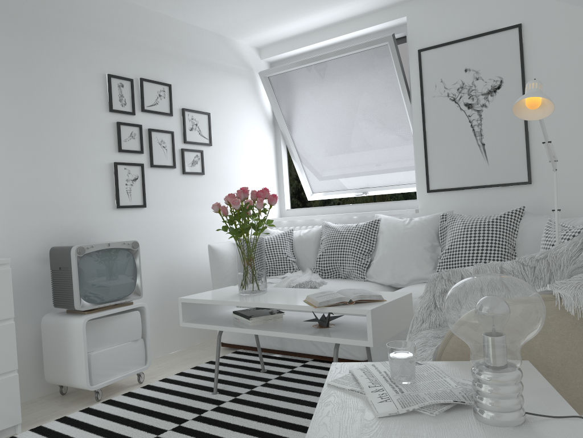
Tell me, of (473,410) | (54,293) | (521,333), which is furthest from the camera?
(54,293)

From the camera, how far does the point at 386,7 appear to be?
389 centimetres

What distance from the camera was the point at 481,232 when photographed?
3064 mm

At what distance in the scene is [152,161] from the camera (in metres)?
3.58

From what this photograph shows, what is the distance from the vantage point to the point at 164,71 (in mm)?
3730

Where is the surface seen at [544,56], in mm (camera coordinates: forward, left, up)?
(3304, -1652, 1064)

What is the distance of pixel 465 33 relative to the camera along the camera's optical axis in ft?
11.8

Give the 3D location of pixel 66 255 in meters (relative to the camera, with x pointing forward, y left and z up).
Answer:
(2.71, 1.21, -0.19)

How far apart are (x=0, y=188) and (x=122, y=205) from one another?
30.4 inches

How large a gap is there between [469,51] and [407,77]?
504 centimetres

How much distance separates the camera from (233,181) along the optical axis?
4.28m

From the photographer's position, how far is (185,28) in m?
3.92

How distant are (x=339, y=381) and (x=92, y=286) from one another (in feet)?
6.38

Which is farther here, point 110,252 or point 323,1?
point 323,1

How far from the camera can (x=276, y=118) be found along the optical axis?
15.4 ft

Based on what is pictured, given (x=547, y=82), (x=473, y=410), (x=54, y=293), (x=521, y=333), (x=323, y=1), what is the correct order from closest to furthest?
(x=521, y=333)
(x=473, y=410)
(x=54, y=293)
(x=547, y=82)
(x=323, y=1)

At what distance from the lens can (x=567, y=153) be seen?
10.7 feet

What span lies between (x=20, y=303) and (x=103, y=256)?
0.52 meters

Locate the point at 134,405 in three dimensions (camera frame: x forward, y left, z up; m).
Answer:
(2.63, 0.82, -0.97)

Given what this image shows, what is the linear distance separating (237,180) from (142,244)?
113 centimetres

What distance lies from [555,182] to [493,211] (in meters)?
1.40

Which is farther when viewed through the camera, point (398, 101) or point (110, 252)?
point (398, 101)

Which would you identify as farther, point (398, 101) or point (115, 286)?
point (398, 101)
